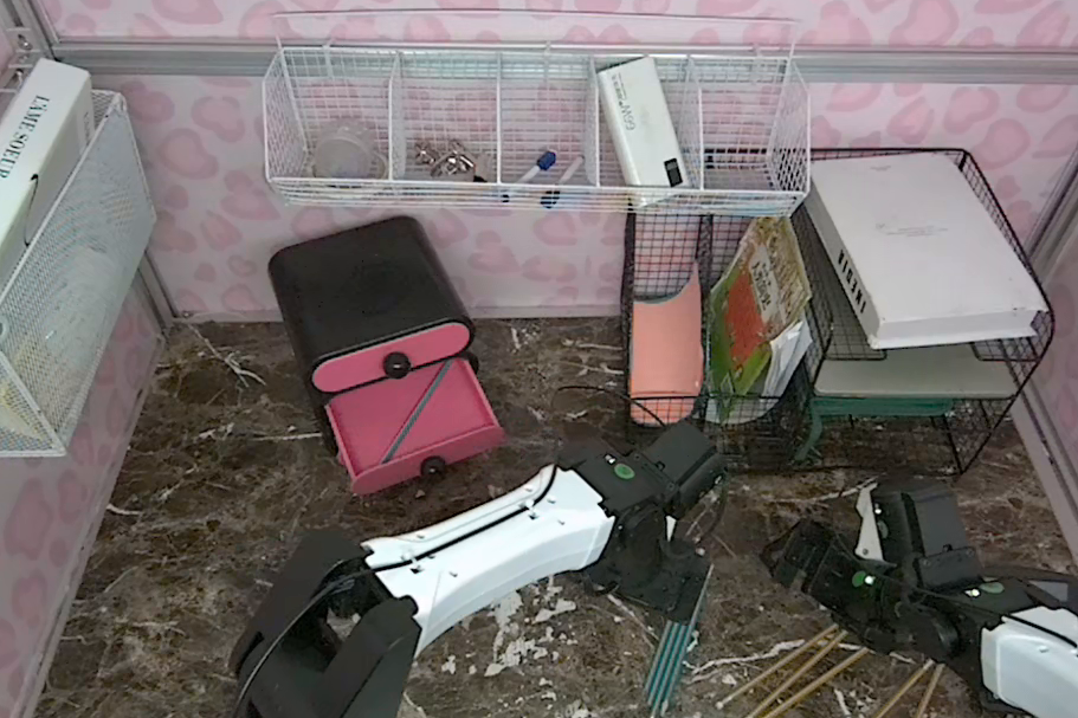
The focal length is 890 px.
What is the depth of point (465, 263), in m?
1.213
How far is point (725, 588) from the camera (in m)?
0.970
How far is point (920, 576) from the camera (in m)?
0.689
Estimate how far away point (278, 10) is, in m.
0.944
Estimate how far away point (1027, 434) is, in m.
1.122
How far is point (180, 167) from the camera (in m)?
1.096
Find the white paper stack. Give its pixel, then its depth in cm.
(929, 262), 93.7 cm
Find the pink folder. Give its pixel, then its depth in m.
(665, 337), 1.112 m
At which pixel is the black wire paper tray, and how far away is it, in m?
(975, 382), 0.923 m
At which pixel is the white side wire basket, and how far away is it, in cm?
(19, 383), 73.8 cm
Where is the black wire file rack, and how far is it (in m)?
(728, 334), 1.110 m
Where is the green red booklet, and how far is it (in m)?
(762, 309), 1.034 m
